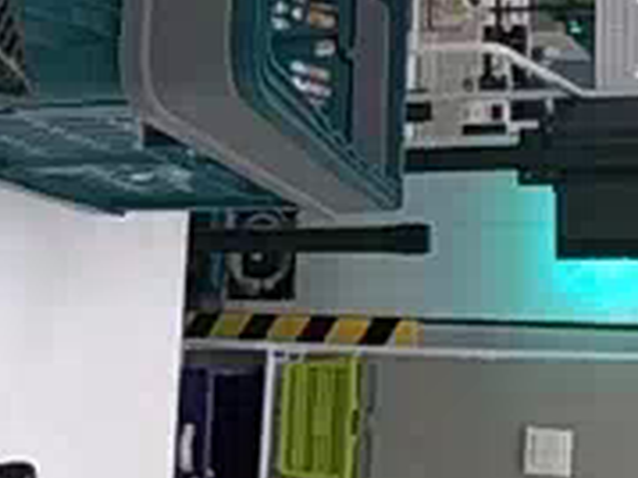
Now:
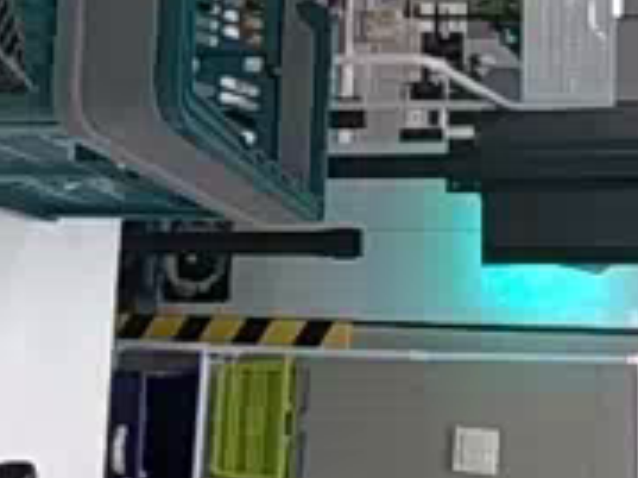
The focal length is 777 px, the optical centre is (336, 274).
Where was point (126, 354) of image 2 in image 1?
[192, 352]
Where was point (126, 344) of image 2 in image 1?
[192, 342]
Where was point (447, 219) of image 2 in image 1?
[518, 212]
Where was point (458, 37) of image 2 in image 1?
[520, 30]
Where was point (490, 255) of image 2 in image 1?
[565, 249]
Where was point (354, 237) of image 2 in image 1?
[421, 232]
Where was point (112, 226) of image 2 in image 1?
[180, 220]
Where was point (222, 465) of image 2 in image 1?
[289, 464]
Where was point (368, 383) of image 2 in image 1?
[436, 382]
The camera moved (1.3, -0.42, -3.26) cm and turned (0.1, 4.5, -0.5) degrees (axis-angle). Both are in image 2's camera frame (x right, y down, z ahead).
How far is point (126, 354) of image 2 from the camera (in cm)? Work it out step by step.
Same point in image 1: (192, 352)
Lens distortion: small
With the camera's turn undone = (192, 352) rotated by (-0.1, -4.5, 0.5) degrees = (127, 353)
Parallax in x = 127 - 126 = 1 px, too small to triangulate
Estimated depth: about 231.3 cm
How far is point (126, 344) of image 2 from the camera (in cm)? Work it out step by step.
Same point in image 1: (192, 342)
Lens distortion: small
With the camera's turn undone = (192, 342) rotated by (-0.1, -4.5, 0.5) degrees = (127, 343)
Parallax in x = 127 - 126 = 1 px, too small to triangulate
Estimated depth: about 228.6 cm
